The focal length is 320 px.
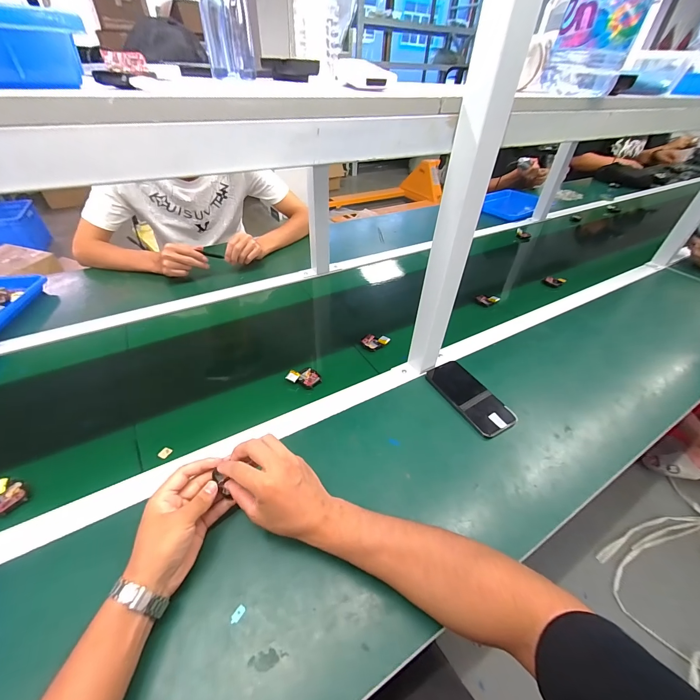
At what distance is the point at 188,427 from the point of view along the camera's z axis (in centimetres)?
50.9

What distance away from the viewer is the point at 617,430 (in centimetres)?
52.0

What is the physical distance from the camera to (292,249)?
98.1 centimetres

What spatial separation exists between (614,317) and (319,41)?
3.136ft

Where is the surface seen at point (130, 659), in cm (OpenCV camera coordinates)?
(-19.5, 27.6, 28.5)

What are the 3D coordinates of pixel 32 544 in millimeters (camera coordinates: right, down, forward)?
(-377, 231, 380)

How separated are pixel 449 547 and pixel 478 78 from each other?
497 millimetres

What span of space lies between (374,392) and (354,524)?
9.87 inches

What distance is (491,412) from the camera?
0.52 m

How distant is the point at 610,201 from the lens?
1.33 metres

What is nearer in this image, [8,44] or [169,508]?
[8,44]

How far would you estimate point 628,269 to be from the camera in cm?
96.2

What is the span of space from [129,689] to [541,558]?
3.594 feet

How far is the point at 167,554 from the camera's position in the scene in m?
0.32

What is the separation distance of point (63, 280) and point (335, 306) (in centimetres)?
70.6

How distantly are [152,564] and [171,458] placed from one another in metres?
0.18

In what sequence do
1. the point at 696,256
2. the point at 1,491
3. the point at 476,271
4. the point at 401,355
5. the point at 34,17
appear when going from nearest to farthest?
the point at 34,17, the point at 1,491, the point at 401,355, the point at 696,256, the point at 476,271

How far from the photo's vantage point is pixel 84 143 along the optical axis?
23.3cm

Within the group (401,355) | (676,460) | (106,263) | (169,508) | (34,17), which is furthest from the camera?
(676,460)

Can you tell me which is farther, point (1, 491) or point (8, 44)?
point (1, 491)

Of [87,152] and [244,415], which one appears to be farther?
[244,415]

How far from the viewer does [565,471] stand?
465 mm

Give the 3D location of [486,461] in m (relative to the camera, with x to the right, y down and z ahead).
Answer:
(0.202, 0.165, 0.474)
